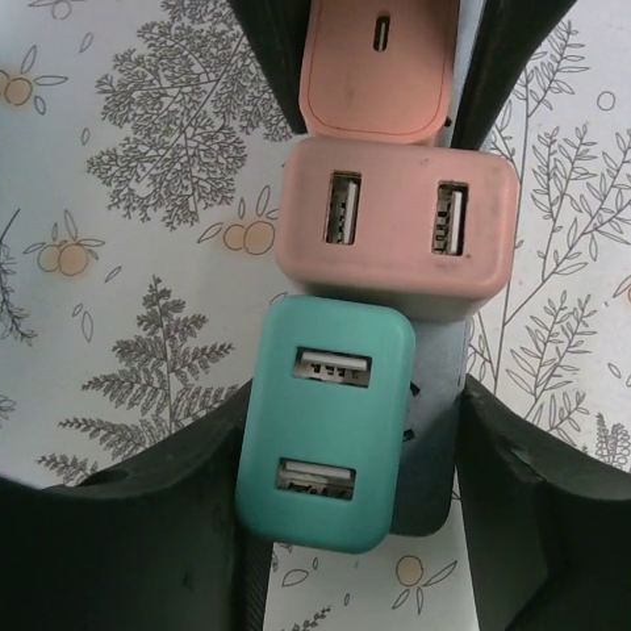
Prompt: To drag the strip away from the teal two-port plug, should I pull it leftward in the picture?
Response: no

Prompt: Which half, top or bottom, does the strip occupy after the frame is given a three-quarter turn anticlockwise?
Response: bottom

Prompt: If both were the same real size, which would look smaller in the photo: the strip or the teal two-port plug?
Response: the strip

